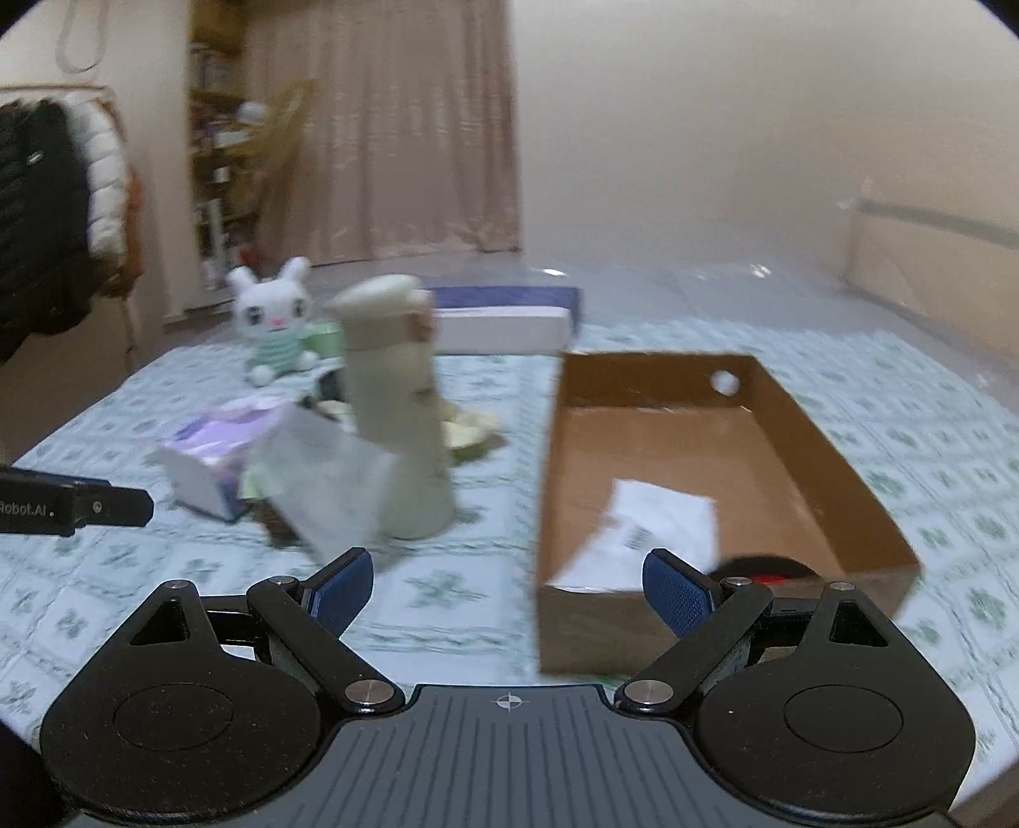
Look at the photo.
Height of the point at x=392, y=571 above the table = 0 mm
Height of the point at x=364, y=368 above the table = 127 mm
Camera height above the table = 225 mm
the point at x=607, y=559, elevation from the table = 33 mm
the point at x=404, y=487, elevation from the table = 39 mm
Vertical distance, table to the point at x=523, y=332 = 30 mm
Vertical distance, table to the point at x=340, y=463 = 63 mm
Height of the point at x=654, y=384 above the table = 30 mm
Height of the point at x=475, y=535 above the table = 0 mm
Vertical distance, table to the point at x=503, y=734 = 167 mm
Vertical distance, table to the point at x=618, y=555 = 34 mm
